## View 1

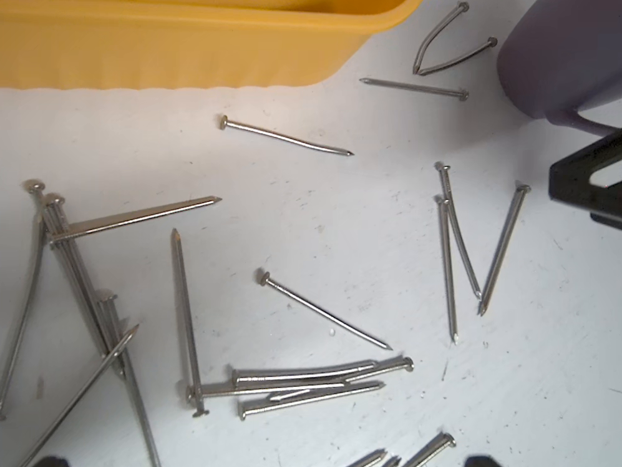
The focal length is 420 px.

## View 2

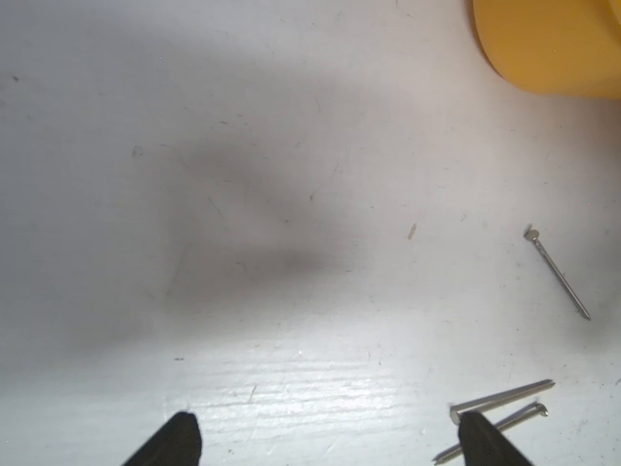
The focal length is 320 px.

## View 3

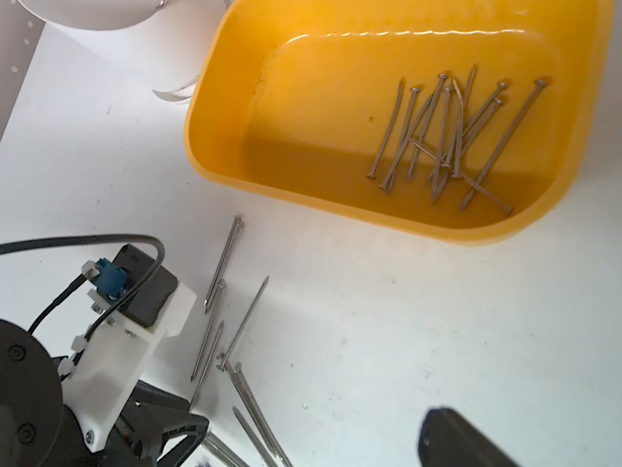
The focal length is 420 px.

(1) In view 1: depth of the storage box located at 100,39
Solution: 143 millimetres
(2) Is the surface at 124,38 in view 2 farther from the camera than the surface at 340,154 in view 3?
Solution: No
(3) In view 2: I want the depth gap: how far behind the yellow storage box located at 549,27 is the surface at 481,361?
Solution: 52 millimetres
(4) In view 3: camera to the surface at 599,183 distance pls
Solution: 275 millimetres
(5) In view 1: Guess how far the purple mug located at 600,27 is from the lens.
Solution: 236 millimetres
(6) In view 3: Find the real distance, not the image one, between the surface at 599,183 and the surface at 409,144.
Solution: 102 millimetres
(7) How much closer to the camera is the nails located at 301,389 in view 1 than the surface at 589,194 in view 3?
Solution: 89 millimetres
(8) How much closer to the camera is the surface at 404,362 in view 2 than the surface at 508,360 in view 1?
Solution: 92 millimetres
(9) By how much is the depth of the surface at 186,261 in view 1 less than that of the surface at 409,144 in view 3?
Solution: 132 millimetres
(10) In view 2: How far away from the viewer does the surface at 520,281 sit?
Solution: 170 millimetres
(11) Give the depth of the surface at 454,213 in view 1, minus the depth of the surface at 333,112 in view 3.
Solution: -90 millimetres
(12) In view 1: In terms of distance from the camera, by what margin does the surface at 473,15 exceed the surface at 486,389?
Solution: 69 millimetres
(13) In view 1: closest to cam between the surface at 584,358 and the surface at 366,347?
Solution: The surface at 366,347
